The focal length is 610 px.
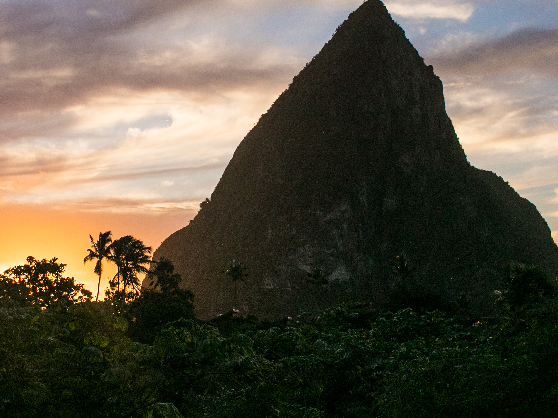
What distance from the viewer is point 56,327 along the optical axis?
12.6 m

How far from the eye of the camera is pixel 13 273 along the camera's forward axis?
24.4 metres

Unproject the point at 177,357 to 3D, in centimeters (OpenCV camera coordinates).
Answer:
(-201, 292, 1191)

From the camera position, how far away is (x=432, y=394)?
894cm

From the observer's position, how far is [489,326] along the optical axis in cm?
1745

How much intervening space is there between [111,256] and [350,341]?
194 feet

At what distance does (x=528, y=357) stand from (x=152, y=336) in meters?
32.1

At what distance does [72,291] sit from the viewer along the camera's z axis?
72.2ft

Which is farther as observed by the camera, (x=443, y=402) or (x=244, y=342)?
(x=244, y=342)

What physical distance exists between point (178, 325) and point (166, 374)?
49.5 inches

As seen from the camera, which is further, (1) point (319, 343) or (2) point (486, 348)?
(1) point (319, 343)

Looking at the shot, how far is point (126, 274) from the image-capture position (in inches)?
2843

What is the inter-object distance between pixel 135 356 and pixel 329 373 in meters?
6.57

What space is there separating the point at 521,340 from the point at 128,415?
664 cm

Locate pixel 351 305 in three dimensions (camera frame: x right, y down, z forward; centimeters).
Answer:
(313, 428, 2780)

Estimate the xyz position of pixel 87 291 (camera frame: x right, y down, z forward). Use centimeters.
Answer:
(-593, 256, 1842)

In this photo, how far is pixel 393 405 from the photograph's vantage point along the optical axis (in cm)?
931

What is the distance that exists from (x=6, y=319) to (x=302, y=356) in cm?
1067

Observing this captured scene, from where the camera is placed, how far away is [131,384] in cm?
1085

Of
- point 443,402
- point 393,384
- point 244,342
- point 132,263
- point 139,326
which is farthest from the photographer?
point 132,263

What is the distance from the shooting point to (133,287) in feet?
221

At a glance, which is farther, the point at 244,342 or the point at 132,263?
the point at 132,263

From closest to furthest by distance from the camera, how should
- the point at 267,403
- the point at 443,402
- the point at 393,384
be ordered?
the point at 443,402 → the point at 393,384 → the point at 267,403
